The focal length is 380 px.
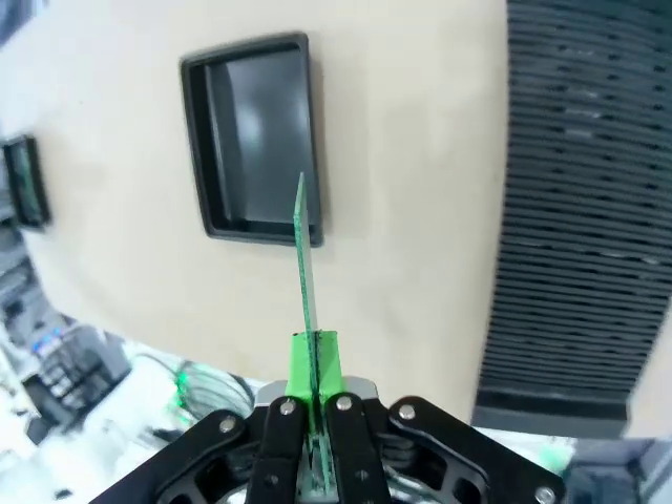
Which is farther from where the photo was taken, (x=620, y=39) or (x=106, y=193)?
(x=106, y=193)

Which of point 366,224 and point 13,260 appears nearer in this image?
point 366,224

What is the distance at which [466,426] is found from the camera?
94 millimetres

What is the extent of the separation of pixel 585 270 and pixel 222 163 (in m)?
0.362

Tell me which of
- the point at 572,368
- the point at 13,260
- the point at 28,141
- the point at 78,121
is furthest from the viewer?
the point at 13,260

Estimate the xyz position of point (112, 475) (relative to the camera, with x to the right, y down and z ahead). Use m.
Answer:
(-0.476, 0.456, 0.619)

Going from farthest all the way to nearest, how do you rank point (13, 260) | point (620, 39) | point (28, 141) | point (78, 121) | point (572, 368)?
point (13, 260), point (28, 141), point (78, 121), point (572, 368), point (620, 39)

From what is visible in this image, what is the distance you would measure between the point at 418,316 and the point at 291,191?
17.6cm

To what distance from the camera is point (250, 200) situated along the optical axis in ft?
1.260

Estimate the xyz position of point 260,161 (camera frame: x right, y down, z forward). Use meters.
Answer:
(-0.074, -0.098, 0.360)

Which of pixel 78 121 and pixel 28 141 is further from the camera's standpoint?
pixel 28 141

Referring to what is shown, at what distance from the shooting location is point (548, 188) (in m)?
0.259

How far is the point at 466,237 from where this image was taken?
1.055ft

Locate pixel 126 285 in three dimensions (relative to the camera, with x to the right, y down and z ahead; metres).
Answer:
(-0.332, 0.039, 0.538)

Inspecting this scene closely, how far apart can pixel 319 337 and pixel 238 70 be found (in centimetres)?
29.5

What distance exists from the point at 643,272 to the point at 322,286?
0.314 metres

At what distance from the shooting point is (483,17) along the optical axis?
0.779 ft

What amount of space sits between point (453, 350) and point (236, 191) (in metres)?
0.279

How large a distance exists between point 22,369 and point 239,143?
271.7 cm

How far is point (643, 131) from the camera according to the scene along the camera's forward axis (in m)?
0.209

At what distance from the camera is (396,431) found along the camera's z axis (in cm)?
9.7

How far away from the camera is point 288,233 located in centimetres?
36.1

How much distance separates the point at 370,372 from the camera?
0.427 m
